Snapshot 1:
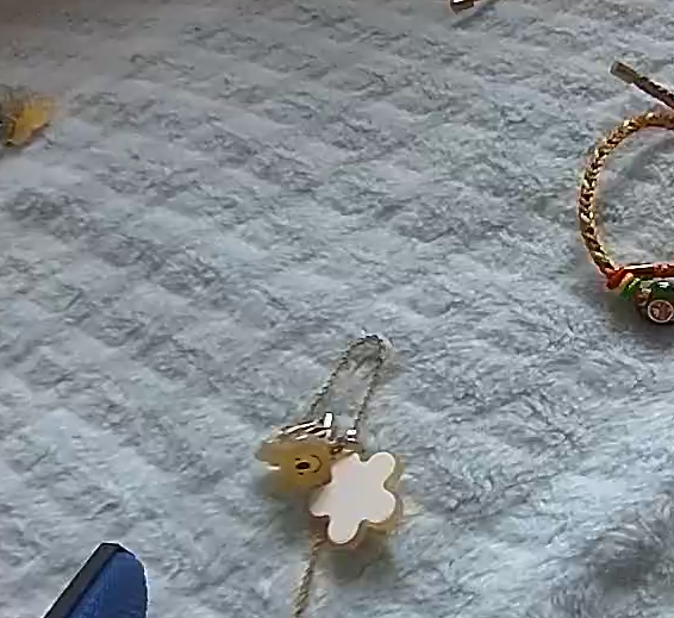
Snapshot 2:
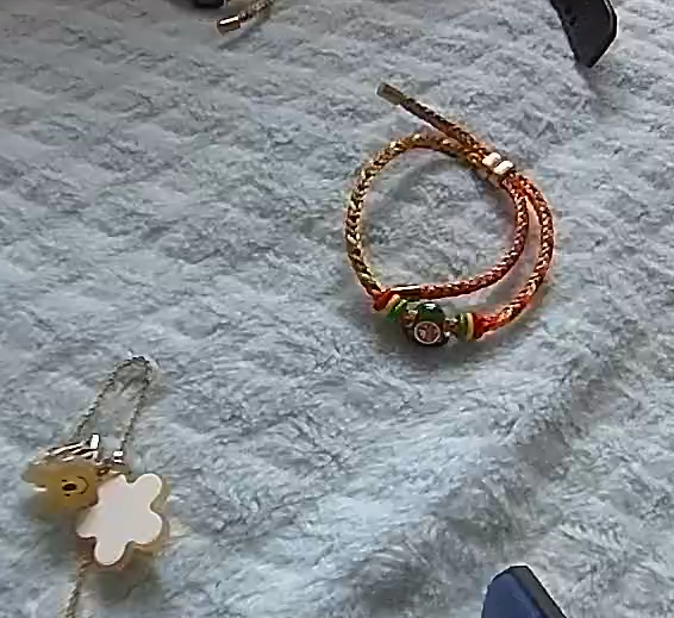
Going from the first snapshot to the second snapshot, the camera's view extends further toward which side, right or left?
right
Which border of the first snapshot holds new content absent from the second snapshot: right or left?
left
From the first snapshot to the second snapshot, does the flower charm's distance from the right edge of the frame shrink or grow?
grow
